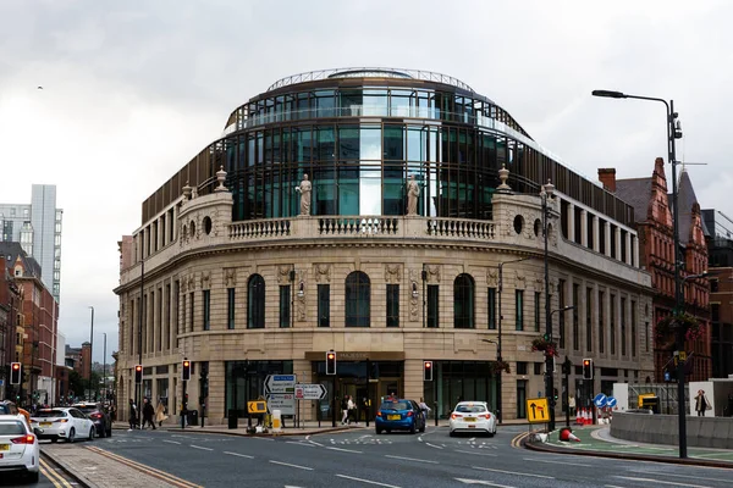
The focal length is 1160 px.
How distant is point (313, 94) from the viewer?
2987 inches

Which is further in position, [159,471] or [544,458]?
[544,458]

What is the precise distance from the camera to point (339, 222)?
71625mm

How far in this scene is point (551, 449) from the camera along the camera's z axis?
3691 cm

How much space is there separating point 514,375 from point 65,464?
46.7 m

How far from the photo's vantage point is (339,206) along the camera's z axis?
242 ft

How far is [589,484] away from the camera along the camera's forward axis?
21781 millimetres

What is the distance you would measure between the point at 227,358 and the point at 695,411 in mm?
30166

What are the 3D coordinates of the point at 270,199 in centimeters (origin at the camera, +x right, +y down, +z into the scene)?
(-630, -293, 7588)

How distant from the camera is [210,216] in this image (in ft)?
249

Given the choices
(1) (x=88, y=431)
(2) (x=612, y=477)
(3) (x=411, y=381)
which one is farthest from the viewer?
(3) (x=411, y=381)

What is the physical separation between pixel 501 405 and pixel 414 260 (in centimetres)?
1056

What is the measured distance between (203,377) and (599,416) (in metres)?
24.4

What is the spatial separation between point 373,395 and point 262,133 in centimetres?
1920

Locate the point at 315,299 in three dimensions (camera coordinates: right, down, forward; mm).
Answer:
(-3087, 3385, 70375)

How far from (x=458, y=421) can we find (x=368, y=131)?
2982cm

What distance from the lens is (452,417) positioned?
1928 inches

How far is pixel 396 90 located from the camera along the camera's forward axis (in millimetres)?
75812

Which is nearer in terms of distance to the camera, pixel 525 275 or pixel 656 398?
pixel 656 398

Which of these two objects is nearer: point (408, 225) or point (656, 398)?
point (656, 398)

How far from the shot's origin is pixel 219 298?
2904 inches

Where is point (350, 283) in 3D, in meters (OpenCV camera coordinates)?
(-1.01, 2.42, 70.50)

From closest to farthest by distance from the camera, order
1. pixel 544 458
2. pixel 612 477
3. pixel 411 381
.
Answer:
1. pixel 612 477
2. pixel 544 458
3. pixel 411 381
